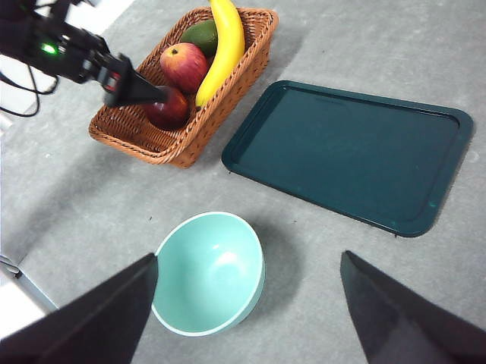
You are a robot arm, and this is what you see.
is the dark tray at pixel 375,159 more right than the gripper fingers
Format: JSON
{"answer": true}
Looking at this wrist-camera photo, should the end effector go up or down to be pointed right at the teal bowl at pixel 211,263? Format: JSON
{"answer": "down"}
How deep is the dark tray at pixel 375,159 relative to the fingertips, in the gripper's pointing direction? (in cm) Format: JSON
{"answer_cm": 26.4}
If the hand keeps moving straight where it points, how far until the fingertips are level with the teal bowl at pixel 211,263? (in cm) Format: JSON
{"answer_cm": 21.9}
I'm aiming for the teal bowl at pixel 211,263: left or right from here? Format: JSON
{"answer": "left"}
